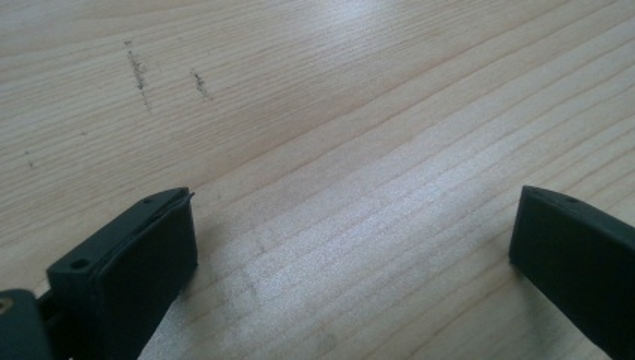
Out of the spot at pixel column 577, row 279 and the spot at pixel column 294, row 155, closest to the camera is the spot at pixel column 577, row 279.
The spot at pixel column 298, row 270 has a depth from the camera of 95 millimetres.
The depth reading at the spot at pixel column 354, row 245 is 98 millimetres.
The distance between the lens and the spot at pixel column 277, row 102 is 122 millimetres.
